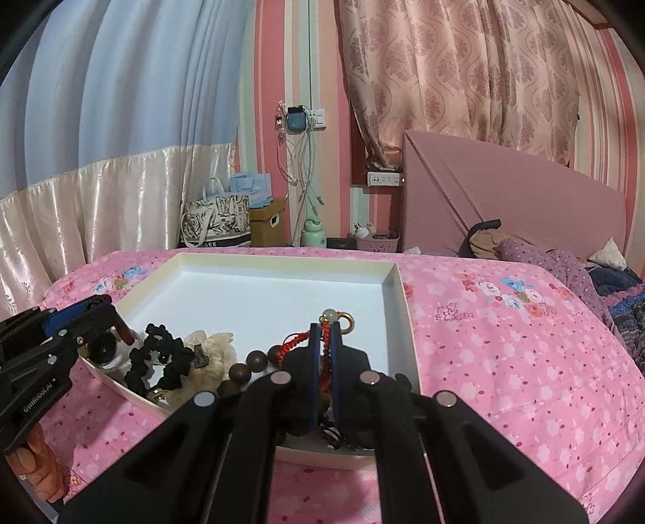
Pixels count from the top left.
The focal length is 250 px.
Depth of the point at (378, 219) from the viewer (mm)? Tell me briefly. The camera sees the point at (378, 219) at a depth of 1133 mm.
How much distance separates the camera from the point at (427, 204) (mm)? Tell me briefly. In camera coordinates, the point at (427, 204) has a depth of 945 mm.
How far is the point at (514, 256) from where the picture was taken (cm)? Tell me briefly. Looking through the camera, the point at (514, 256) is about 68.8 cm away.
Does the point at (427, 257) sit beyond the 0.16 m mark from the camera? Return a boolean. true
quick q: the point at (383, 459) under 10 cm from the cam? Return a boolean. true
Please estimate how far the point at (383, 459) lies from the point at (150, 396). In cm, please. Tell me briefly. A string stretched from the point at (383, 459) to the point at (150, 396) would measure 18.6 cm.
